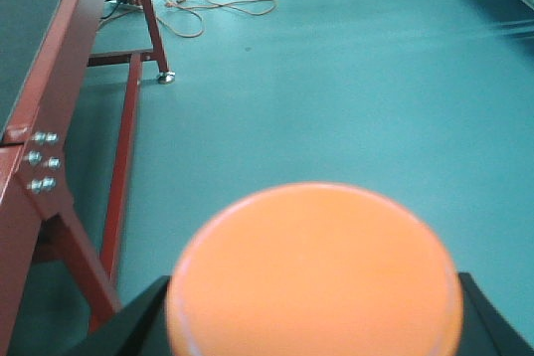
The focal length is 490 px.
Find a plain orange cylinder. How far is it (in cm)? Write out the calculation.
Location: (314, 297)
Opposite edges: (166, 304), (460, 304)
Apparent size = 460 - 166 = 294 px
Actual size ≈ 4.8 cm
Distance = focal length * actual size / apparent size = 490 * 4.8 / 294 = 8.0 cm
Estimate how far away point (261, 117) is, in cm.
192.3
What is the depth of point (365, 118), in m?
1.882
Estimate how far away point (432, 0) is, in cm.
256.2
